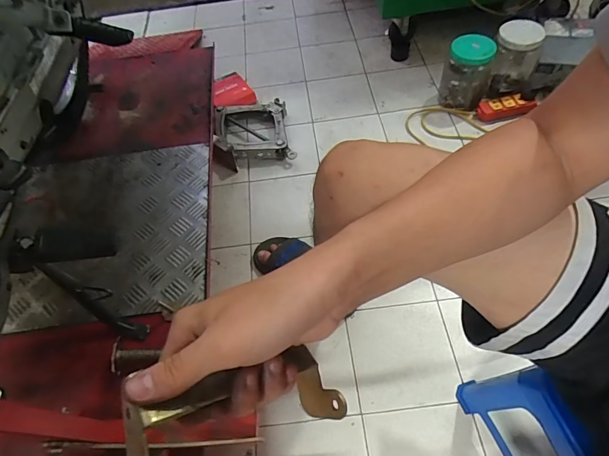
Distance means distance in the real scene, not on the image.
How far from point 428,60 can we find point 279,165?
641mm

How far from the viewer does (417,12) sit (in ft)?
3.715

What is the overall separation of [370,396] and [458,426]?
161 mm

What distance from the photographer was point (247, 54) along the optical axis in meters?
1.327

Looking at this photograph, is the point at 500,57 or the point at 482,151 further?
the point at 500,57

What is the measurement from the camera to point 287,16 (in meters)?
1.444

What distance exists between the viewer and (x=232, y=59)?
1.363 meters

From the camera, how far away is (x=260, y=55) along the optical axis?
1.326 metres

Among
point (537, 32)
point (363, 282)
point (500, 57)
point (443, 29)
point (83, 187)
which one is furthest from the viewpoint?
point (443, 29)

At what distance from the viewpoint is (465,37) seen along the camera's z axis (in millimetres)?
974

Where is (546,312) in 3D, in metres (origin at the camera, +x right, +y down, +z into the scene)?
(0.235, 0.082, 0.367)

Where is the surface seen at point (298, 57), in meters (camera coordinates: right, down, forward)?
(-0.021, -0.586, 1.294)

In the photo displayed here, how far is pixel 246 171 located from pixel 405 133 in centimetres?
46.5

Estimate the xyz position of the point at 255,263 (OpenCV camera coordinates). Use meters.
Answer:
(-0.113, 0.081, 0.870)

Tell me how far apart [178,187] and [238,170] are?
261 millimetres

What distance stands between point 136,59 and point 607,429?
3.948 feet

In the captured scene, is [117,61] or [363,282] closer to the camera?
[363,282]

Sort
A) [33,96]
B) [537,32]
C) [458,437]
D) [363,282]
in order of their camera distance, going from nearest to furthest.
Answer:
1. [363,282]
2. [33,96]
3. [458,437]
4. [537,32]

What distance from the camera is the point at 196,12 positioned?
57.07 inches

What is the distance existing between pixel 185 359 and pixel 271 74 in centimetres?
129.2

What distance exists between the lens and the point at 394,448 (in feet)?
2.216

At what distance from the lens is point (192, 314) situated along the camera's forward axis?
224 millimetres

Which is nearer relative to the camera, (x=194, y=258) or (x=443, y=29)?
(x=194, y=258)
